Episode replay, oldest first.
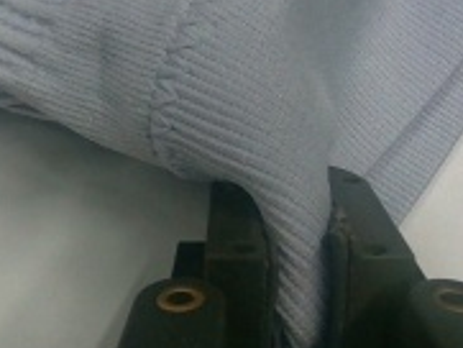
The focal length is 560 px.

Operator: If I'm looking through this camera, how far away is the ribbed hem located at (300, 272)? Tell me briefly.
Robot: Depth: 3.2 inches.
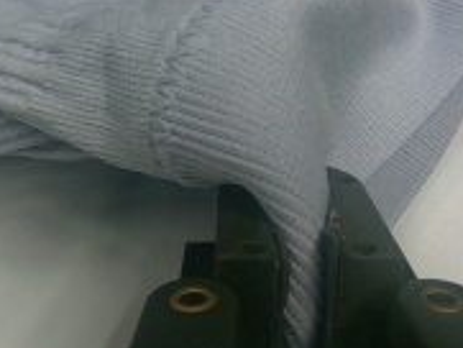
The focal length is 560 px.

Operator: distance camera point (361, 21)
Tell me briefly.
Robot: 4.6 inches, roughly.
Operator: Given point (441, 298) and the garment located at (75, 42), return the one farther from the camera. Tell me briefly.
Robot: Farther: the garment located at (75, 42)
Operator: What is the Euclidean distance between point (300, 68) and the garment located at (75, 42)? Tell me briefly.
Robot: About 1.5 inches, straight-line.
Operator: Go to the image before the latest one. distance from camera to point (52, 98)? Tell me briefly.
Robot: Close to 3.6 inches.
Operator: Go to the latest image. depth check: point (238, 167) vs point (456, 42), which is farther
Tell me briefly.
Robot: Point (456, 42), by depth.
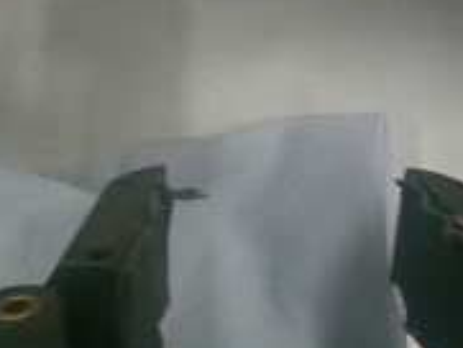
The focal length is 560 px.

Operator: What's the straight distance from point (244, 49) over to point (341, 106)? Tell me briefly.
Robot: 1.4 inches or so.
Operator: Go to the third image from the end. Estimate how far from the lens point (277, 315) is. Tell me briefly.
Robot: 3.2 inches or so.
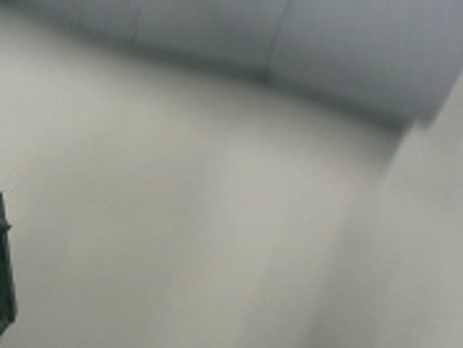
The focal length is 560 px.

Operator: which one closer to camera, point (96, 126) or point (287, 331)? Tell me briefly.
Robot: Point (287, 331), it seems.
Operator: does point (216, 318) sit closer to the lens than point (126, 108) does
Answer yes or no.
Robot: yes
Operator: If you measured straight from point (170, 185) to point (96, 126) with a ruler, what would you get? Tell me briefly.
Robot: approx 1.4 inches
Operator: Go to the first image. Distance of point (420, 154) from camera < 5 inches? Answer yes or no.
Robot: yes
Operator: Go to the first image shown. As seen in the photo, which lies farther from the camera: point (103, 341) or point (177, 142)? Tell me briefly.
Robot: Point (103, 341), I'd say.
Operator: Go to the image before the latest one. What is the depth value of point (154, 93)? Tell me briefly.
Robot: Roughly 7.0 inches from the viewpoint.
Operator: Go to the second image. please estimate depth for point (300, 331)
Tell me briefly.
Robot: Its depth is about 3.4 inches.
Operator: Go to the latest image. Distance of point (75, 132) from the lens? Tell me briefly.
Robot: I'd say 7.8 inches.
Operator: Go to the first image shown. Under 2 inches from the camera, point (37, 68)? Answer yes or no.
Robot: no
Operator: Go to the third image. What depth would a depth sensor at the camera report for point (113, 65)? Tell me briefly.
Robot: Depth: 7.2 inches.
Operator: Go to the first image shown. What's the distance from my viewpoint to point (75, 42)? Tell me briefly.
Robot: Somewhere near 3.6 inches.
